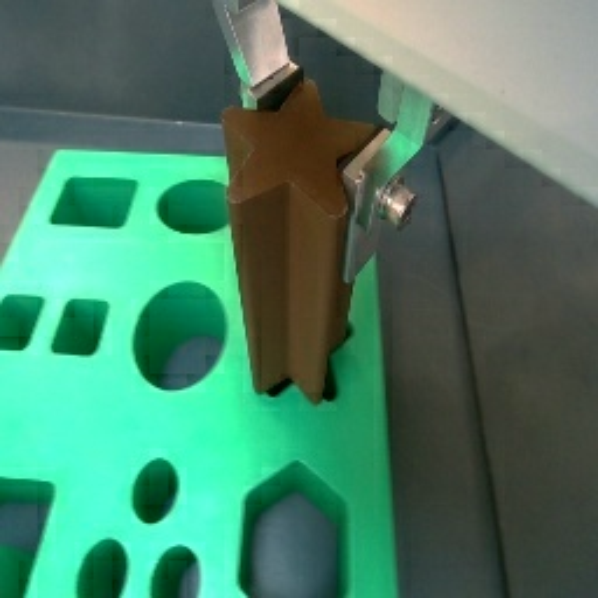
Of point <433, 519> and point <71, 526>, the one in front from the camera's view is point <71, 526>.
Between point <568, 386> and point <435, 363>, the one more in the foreground is point <568, 386>.
The Euclidean distance from point <288, 578> to point <435, 363> measures fifteen centimetres.
In camera coordinates, point <155, 349> has a depth of twenty-three centimetres.
